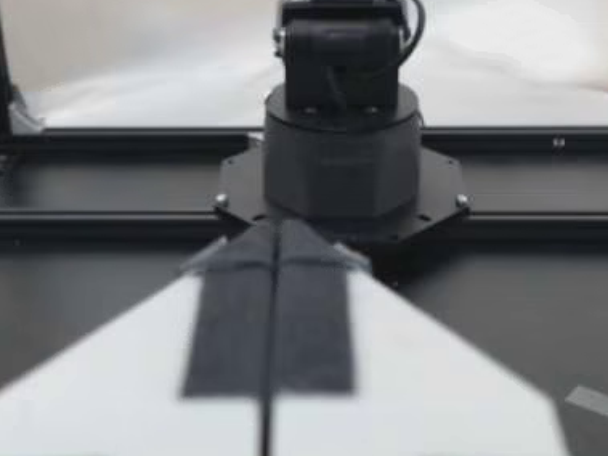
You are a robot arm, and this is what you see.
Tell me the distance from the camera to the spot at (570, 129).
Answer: 93.0cm
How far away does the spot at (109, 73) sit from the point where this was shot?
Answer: 95.6cm
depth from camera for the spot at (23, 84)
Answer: 95.4cm
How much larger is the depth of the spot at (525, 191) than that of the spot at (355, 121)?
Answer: 14.3cm
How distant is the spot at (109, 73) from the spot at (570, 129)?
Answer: 42.5cm
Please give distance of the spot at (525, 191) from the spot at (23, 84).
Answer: 46.9cm
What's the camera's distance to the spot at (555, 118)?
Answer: 95.4cm
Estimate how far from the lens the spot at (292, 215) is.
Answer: 73.9cm
